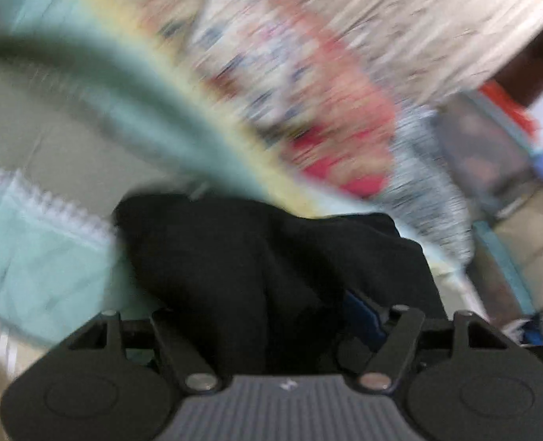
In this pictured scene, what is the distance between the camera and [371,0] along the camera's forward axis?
796 mm

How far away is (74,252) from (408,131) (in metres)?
0.609

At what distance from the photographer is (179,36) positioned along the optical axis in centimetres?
25.4

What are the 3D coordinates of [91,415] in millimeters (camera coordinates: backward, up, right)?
(-41, -39, -37)

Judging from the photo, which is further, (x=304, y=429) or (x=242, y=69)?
(x=242, y=69)

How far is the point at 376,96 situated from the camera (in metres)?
0.452

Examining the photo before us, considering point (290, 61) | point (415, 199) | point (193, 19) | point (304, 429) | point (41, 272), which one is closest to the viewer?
point (304, 429)

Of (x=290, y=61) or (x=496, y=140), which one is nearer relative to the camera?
(x=290, y=61)

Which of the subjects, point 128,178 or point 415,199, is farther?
point 415,199

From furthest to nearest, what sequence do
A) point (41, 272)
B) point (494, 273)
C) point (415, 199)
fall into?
point (494, 273)
point (415, 199)
point (41, 272)

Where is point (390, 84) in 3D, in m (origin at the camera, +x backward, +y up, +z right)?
(-1.097, 0.593, 0.505)

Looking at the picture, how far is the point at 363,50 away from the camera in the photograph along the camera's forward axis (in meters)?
0.963

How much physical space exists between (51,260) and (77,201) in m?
0.050

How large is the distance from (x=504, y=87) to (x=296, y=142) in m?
1.533

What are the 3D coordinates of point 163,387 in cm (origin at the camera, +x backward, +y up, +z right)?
(-5.5, -3.7, -2.5)

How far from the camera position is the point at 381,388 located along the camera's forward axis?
0.179 ft

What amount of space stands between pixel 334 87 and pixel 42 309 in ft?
1.337

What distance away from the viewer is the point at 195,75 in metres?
0.273

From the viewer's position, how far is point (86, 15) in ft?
0.611

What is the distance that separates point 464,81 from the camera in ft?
3.551

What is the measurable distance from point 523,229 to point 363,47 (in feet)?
2.870

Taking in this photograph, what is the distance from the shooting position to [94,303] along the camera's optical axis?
0.478 feet

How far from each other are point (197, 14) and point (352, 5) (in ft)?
2.793
